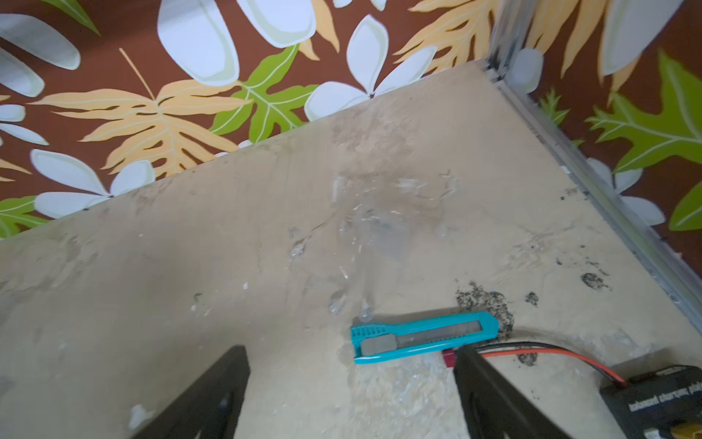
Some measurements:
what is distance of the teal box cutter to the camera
24.2 centimetres
